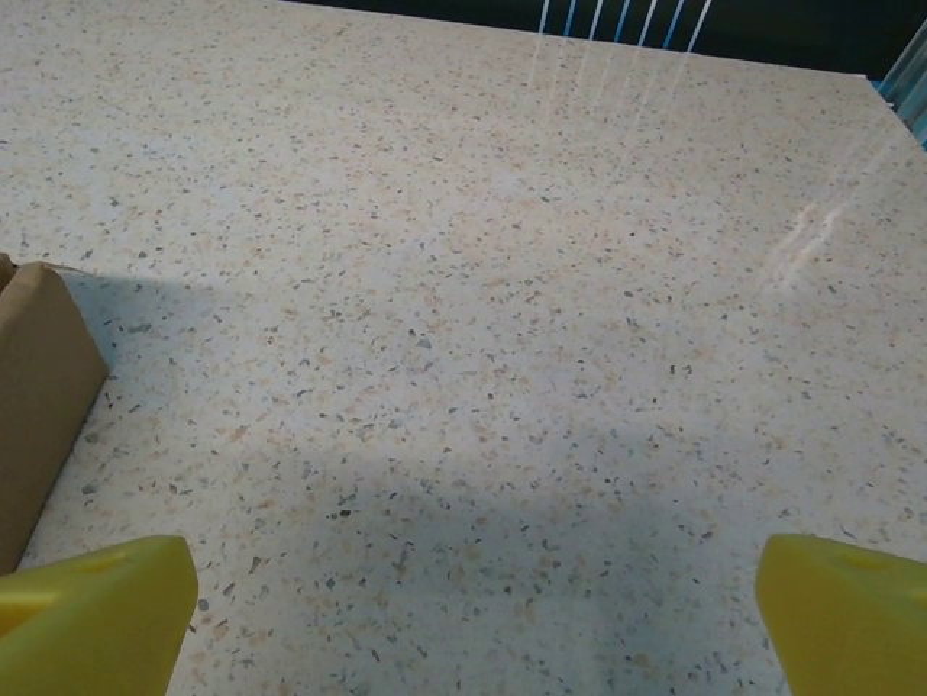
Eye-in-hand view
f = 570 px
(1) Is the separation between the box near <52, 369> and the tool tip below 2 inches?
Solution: No.
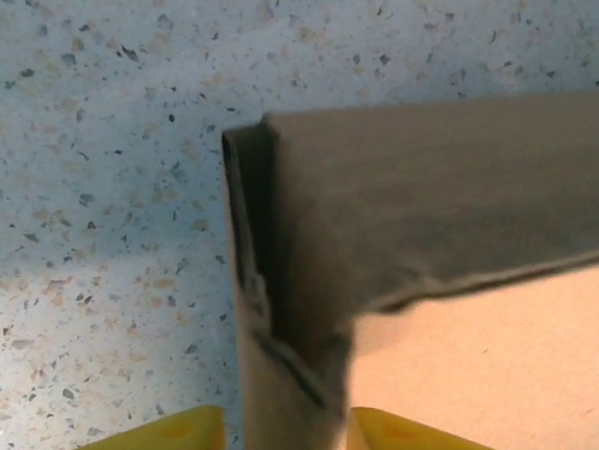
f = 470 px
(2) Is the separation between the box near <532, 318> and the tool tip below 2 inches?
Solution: No.
